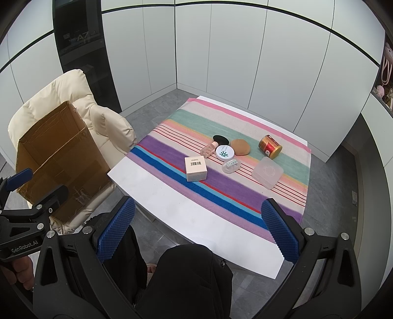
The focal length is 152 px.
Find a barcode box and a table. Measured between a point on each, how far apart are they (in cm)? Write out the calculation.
Barcode box: pixel (195, 169), depth ≈ 37.9 cm
Table: pixel (172, 203), depth ≈ 36.3 cm
Offset in the image plane ≈ 10.6 cm
Depth offset = 37.9 - 36.3 = 1.6 cm
Straight-line distance = √(offset in the image plane² + depth offset²) = √(10.6² + 1.6²) = 10.7 cm
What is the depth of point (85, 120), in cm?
57.7
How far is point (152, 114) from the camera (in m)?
1.368
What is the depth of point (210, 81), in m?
1.373
